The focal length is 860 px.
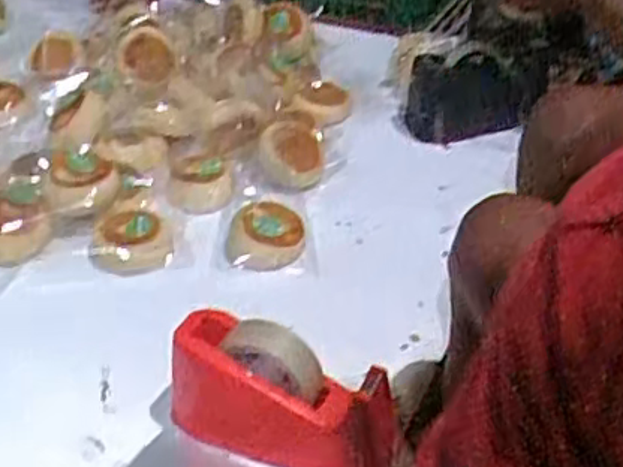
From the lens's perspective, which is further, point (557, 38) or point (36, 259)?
point (557, 38)

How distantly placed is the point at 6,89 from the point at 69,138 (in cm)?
22.7

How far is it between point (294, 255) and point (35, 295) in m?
0.30

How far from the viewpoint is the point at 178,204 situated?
1.09 metres

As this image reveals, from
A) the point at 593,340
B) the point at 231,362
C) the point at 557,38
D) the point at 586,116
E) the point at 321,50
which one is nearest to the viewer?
the point at 231,362

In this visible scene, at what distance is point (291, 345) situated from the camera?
0.73 m

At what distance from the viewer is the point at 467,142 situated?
1280 mm

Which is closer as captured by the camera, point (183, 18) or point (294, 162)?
point (294, 162)

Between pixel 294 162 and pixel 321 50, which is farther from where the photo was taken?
pixel 321 50

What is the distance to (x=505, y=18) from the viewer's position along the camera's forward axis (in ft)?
4.15

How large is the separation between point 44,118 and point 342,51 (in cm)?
50.6

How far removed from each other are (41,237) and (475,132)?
0.65 m

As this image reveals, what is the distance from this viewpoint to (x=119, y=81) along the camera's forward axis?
48.94 inches

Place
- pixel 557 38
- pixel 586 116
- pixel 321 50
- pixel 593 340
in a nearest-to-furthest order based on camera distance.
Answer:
pixel 593 340
pixel 586 116
pixel 557 38
pixel 321 50

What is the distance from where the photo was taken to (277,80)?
1.25 metres

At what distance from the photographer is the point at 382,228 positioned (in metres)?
1.09

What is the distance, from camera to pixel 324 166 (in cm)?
119.9

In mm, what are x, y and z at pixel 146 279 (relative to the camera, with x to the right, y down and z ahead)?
(-192, 53, 989)

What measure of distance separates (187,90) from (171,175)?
14.6cm

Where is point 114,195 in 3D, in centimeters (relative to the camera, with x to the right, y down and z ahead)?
(-24.1, -4.7, 104.7)

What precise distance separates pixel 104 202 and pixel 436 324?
1.388 ft

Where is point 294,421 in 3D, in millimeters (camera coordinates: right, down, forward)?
(-15, 166, 753)

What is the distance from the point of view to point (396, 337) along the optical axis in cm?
96.2
